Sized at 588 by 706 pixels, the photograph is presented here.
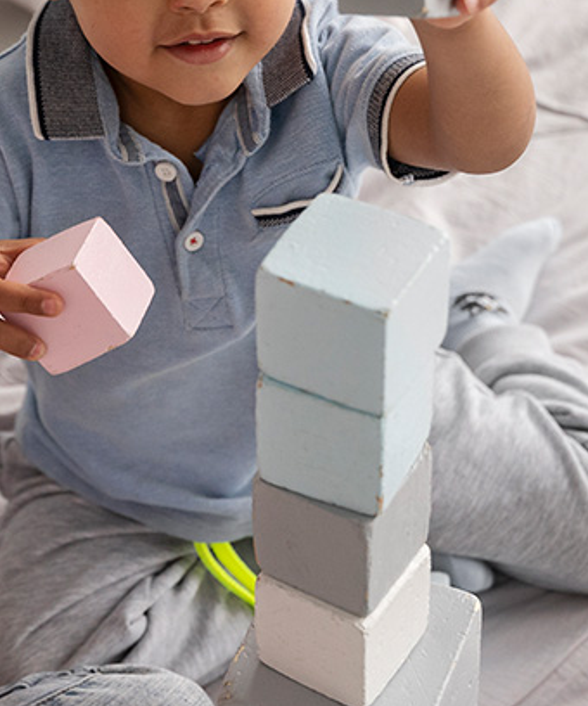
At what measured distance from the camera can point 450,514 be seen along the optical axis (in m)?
1.26

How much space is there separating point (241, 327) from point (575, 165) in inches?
25.6

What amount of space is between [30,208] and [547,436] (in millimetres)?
439

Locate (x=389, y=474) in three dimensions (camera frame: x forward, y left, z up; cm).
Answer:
(79, -4, -5)

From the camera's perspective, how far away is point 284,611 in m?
0.87

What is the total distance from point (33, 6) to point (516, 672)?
98 cm

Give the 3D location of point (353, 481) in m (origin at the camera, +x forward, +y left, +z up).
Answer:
(0.79, -0.03, -0.06)

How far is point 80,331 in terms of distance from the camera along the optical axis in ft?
2.85

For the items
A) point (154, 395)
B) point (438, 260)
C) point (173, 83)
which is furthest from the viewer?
point (154, 395)

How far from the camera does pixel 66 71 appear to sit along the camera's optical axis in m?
1.06

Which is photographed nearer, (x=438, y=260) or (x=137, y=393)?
(x=438, y=260)

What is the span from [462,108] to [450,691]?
0.31m

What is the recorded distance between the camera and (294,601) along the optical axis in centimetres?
85

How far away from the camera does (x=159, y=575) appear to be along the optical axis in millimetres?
1248

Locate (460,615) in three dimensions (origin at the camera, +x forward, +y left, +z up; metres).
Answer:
(0.94, -0.09, -0.14)

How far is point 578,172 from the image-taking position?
1.67m

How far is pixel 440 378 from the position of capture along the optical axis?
1.30 metres

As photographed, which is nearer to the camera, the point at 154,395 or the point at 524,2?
the point at 154,395

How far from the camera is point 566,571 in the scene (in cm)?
130

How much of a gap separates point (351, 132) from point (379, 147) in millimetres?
31

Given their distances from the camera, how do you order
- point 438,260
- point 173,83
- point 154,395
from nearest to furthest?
point 438,260
point 173,83
point 154,395

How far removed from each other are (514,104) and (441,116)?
0.14ft

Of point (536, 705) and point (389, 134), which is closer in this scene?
point (389, 134)
